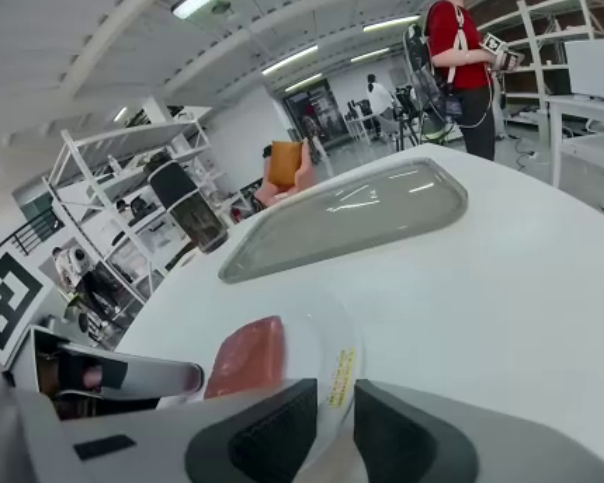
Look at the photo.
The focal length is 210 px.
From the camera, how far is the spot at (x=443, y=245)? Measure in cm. 16.4 cm
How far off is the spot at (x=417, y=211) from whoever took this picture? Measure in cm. 22.6 cm
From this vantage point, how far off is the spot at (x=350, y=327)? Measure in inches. 5.5 in
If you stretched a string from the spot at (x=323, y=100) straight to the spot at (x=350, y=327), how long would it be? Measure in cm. 640.5 cm
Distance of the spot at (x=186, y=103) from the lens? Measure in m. 3.861 m
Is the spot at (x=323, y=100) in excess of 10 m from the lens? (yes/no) no
